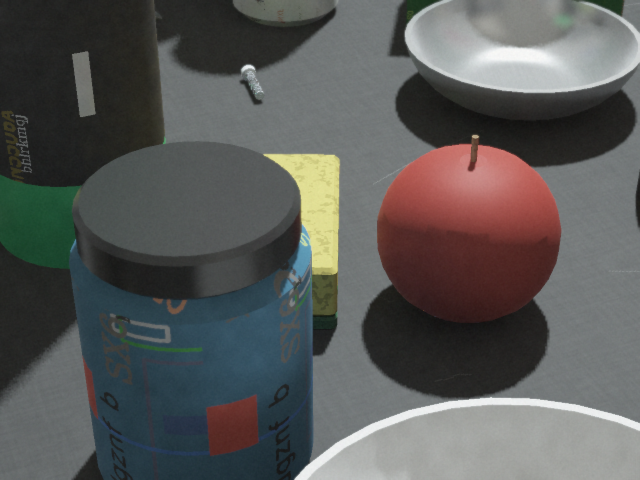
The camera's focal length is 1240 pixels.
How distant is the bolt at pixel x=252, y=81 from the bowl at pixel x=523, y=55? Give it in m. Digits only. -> 0.148
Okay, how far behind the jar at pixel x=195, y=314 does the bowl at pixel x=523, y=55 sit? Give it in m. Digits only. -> 0.321
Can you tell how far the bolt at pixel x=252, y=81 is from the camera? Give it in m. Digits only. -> 0.645
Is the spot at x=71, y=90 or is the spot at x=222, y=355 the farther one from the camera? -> spot at x=71, y=90
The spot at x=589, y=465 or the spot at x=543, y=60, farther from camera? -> spot at x=543, y=60
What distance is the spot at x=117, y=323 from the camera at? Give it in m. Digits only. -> 0.355
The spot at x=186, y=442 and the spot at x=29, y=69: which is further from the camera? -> spot at x=29, y=69
